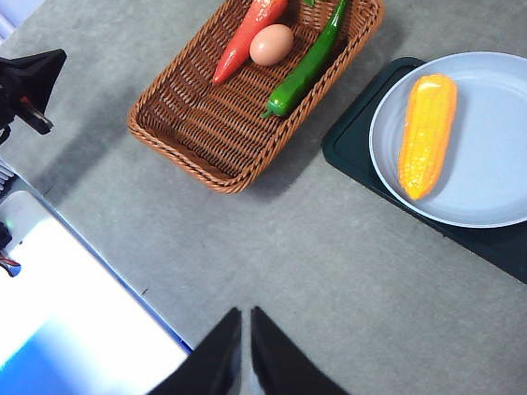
[request] Find the real distance, not the image one, between the basket near (206,126) and the corn near (433,98).
[reply] 26.4 centimeters
[request] For this image, determine the depth of the plate near (484,189).
[reply] About 41.9 centimeters.
[request] Measure longest side of the corn near (433,98).
[reply] Approximately 13.3 centimeters.
[request] Between the corn near (433,98) and the basket near (206,126), which is further from where the shot was taken?
[reply] The basket is the more distant one.
